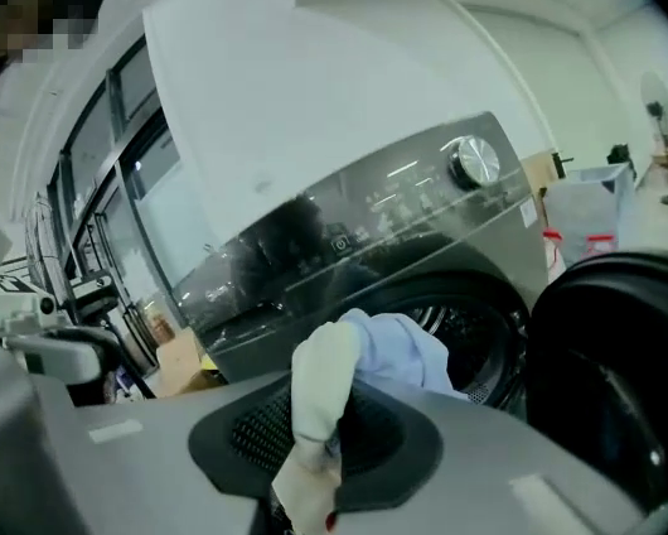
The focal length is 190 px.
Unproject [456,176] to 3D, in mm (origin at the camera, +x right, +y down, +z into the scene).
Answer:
(147, -110, 196)

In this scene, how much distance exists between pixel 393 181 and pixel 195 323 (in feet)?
1.168

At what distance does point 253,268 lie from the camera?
229mm

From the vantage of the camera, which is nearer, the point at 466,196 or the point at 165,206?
the point at 466,196

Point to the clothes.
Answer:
[367,345]

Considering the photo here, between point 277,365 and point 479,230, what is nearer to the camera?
point 479,230

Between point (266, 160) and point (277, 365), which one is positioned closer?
point (277, 365)

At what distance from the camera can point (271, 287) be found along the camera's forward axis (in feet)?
0.760

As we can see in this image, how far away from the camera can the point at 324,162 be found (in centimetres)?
89.1

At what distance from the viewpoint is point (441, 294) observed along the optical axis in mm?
225

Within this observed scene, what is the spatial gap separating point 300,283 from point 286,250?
0.140 ft

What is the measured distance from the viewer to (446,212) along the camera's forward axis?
8.07 inches

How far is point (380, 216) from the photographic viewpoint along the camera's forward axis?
8.24 inches

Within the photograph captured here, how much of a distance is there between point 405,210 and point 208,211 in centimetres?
110.6

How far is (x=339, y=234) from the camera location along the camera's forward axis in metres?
0.214

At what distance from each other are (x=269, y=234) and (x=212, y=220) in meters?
0.973

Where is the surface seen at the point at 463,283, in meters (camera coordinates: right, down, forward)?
(0.168, 0.019, 0.223)

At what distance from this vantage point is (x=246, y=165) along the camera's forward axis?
0.900 metres
